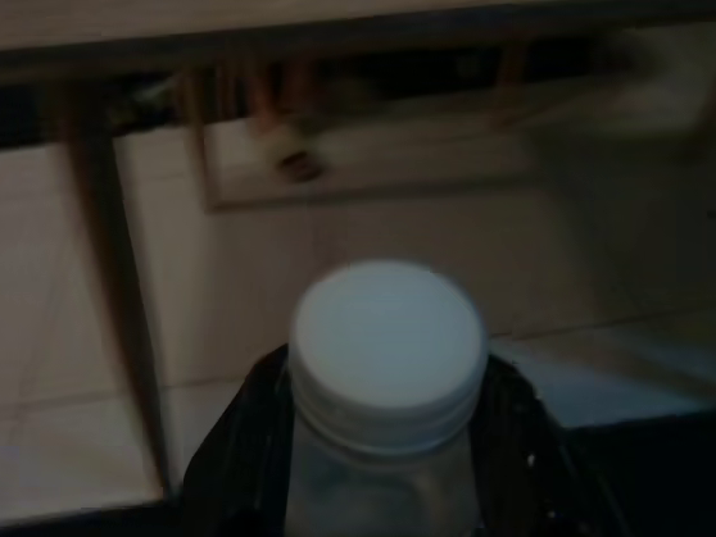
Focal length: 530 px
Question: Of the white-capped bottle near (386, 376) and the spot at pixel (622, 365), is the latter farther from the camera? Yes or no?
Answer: yes

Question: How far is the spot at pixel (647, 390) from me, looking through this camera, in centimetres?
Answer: around 89 centimetres

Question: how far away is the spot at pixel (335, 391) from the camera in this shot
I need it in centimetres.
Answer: around 7 centimetres

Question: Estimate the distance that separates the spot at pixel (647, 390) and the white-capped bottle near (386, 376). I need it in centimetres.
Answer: around 96 centimetres

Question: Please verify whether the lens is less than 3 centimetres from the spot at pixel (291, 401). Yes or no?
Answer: no

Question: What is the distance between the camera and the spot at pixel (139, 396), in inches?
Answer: around 28 inches

